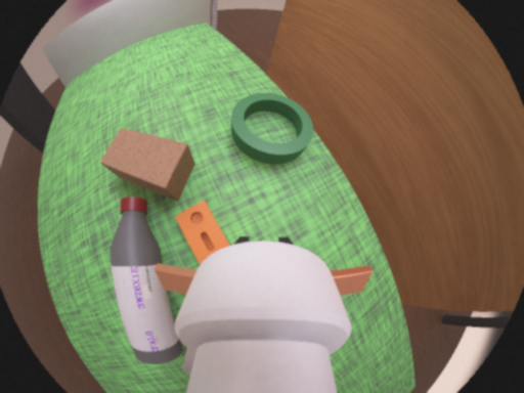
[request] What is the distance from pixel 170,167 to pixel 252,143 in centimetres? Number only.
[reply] 9
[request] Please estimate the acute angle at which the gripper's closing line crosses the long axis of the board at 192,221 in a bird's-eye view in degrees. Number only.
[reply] 57
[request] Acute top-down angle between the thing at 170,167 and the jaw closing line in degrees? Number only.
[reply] 15
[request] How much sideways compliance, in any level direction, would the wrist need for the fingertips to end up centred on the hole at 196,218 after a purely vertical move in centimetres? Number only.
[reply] 6
